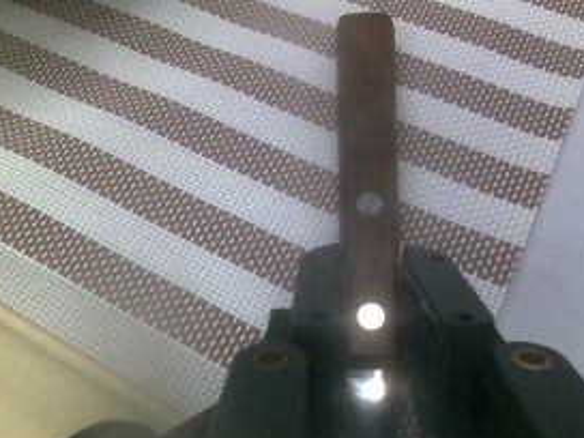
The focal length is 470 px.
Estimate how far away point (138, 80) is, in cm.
13.6
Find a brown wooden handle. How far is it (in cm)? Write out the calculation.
Location: (366, 112)
Opposite edges: (339, 190), (395, 189)
Size in pixels = √((395 - 339)² + (190 - 189)²) = 56 px
True size ≈ 1.1 cm
Distance = focal length · true size / size in pixels = 470 · 1.1 / 56 = 9.2 cm
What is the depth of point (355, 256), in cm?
8.8
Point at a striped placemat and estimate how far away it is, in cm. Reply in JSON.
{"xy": [108, 138], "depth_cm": 12.8}
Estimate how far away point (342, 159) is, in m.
0.098
